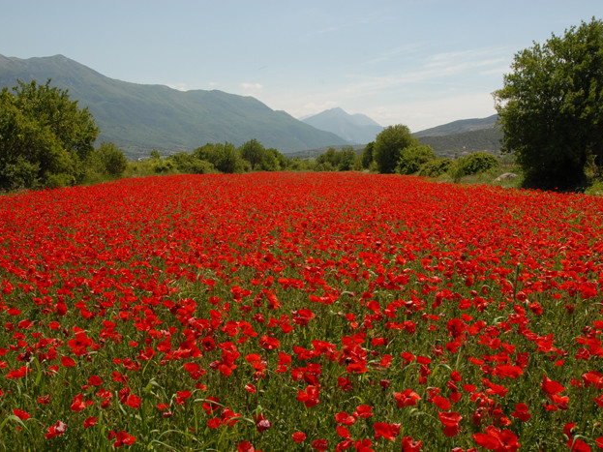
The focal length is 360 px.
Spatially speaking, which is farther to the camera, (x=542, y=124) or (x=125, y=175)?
(x=125, y=175)

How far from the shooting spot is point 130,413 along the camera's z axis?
233cm

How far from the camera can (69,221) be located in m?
9.96

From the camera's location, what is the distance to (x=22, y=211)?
10945mm

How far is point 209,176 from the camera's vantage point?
3343cm

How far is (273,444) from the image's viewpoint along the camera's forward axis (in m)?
2.28

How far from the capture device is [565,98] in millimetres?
18354

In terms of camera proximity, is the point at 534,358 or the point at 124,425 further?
the point at 534,358

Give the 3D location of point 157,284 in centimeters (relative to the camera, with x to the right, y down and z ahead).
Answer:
(-171, 69, 423)

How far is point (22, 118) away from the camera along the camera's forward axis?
22.3 meters

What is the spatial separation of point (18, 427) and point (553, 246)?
664cm

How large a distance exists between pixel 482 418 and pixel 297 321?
1.35 meters

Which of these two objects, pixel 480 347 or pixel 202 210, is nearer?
pixel 480 347

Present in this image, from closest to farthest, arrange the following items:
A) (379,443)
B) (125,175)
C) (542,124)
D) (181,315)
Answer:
(379,443) → (181,315) → (542,124) → (125,175)

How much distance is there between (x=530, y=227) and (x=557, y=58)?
1744 centimetres

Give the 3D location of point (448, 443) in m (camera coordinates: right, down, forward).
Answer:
(0.94, 1.39, 2.27)

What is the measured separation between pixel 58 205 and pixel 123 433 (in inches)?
553

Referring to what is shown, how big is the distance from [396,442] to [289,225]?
266 inches

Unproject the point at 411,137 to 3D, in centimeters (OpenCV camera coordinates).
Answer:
(1659, -1324, 5346)

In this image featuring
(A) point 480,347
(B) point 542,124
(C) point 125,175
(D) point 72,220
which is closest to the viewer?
(A) point 480,347

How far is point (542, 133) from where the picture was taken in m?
19.2

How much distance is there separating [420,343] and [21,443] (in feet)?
10.5

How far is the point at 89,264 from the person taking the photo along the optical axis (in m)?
5.44
